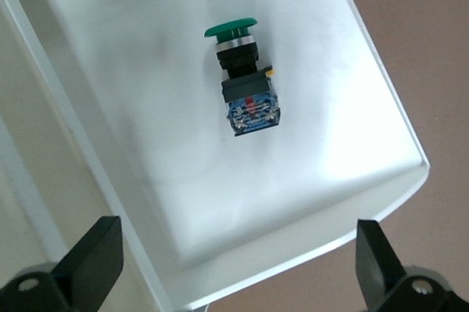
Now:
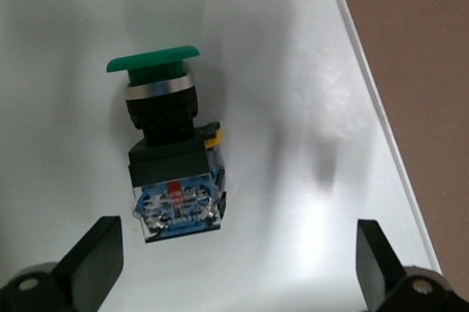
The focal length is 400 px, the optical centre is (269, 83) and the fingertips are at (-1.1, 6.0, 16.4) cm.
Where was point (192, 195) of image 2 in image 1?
[260, 105]
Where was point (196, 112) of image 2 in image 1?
[258, 58]
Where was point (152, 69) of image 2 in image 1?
[229, 32]
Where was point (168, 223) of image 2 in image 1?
[247, 123]
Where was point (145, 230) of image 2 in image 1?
[234, 128]
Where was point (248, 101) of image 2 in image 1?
[289, 50]
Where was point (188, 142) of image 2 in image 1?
[255, 74]
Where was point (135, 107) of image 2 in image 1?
[222, 55]
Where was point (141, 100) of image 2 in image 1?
[225, 51]
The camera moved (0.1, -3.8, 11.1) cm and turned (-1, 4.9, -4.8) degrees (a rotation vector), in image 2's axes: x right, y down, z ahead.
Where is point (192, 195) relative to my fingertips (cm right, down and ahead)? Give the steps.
Match in image 1: (260, 105)
Lens distortion: small
With the camera's turn undone = (260, 105) rotated by (1, -4.9, 4.8) degrees = (224, 96)
Parallax in y = 96 - 195 = -99 px
Pixels from centre = 96 - 83 = 13 px
Depth = (focal length * move down - pixels from centre * move ahead) / parallax = (400 * (-3.8) - 13 * 11.1) / (-99) = (-1520 - 144.3) / (-99) = -1664.3 / (-99) = 16.8 cm
Right of the camera = (x - centre x) * depth / focal length = (192 - 269) * 16.8 / 400 = -3.2 cm
Down from the camera = (y - centre y) * depth / focal length = (195 - 83) * 16.8 / 400 = 4.7 cm
Offset = (right, down, depth) - fingertips = (-3.2, 4.7, 16.8) - (-1.1, 6.0, 16.4) = (-2.1, -1.3, 0.4) cm
Between the fingers? maybe
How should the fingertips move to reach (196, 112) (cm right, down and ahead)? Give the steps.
Match in image 1: (258, 58)
Lens distortion: small
With the camera's turn undone = (258, 58) rotated by (1, -4.9, 4.8) degrees = (226, 49)
Parallax in y = 49 - 112 = -63 px
Pixels from centre = 49 - 83 = -34 px
Depth = (focal length * move down - pixels from centre * move ahead) / parallax = (400 * (-3.8) - (-34) * 11.1) / (-63) = (-1520 - (-377.4)) / (-63) = -1142.6 / (-63) = 18.1 cm
Right of the camera = (x - centre x) * depth / focal length = (196 - 269) * 18.1 / 400 = -3.3 cm
Down from the camera = (y - centre y) * depth / focal length = (112 - 83) * 18.1 / 400 = 1.3 cm
Offset = (right, down, depth) - fingertips = (-3.3, 1.3, 18.1) - (-1.1, 6.0, 16.4) = (-2.2, -4.7, 1.7) cm
Between the fingers? no
